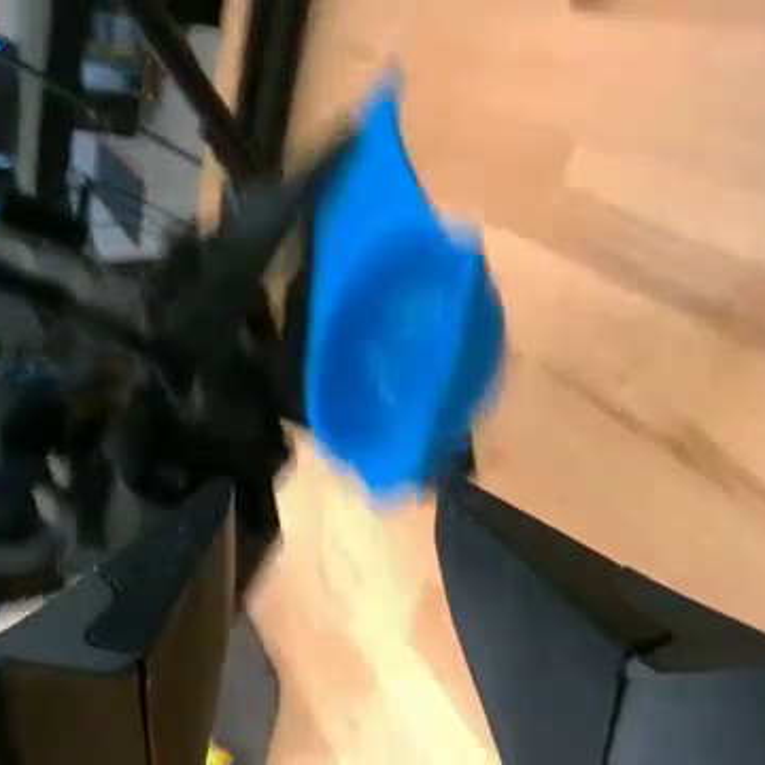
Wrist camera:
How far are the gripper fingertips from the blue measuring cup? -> Looks like 4.8 centimeters.
